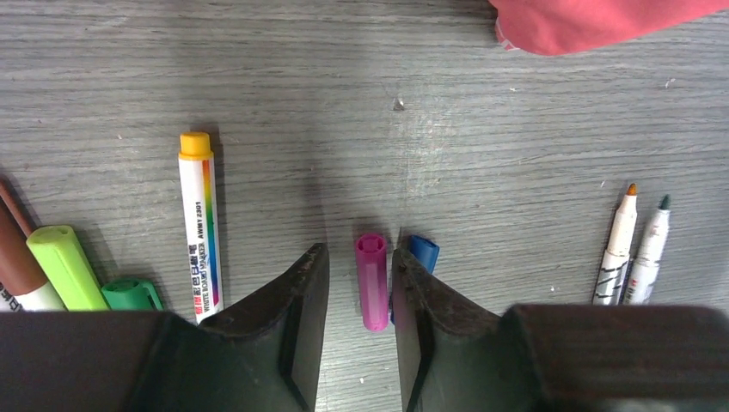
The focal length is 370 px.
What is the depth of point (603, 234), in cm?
17.6
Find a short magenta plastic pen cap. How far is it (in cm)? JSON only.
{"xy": [370, 246], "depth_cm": 14.6}
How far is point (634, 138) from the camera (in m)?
0.160
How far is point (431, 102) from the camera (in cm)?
13.6
